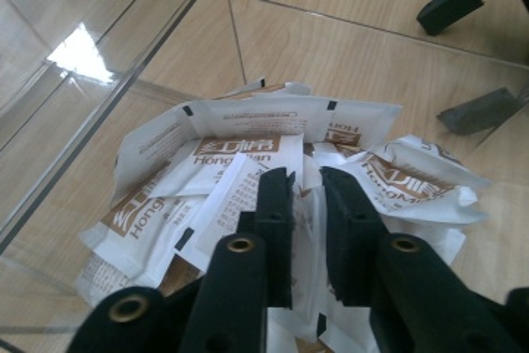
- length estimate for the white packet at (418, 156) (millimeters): 42
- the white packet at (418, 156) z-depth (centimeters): 13.4
